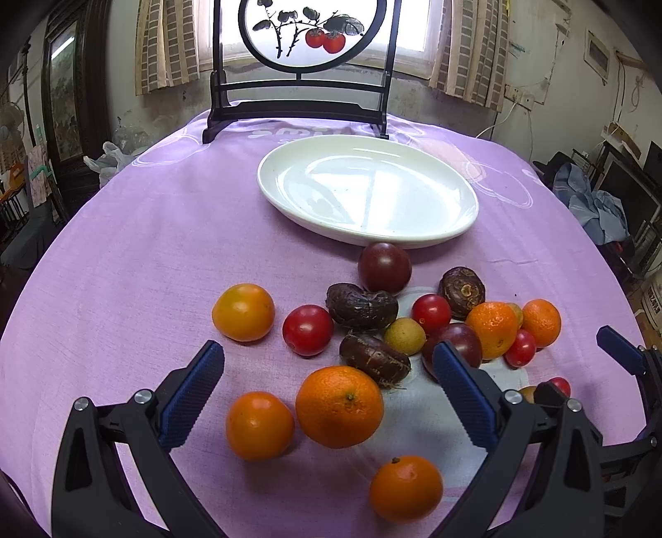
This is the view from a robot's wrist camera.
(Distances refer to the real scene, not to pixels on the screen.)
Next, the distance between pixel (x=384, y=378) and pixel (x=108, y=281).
0.247m.
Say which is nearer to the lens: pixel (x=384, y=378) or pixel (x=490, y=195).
Pixel (x=384, y=378).
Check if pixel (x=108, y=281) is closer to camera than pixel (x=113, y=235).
Yes.
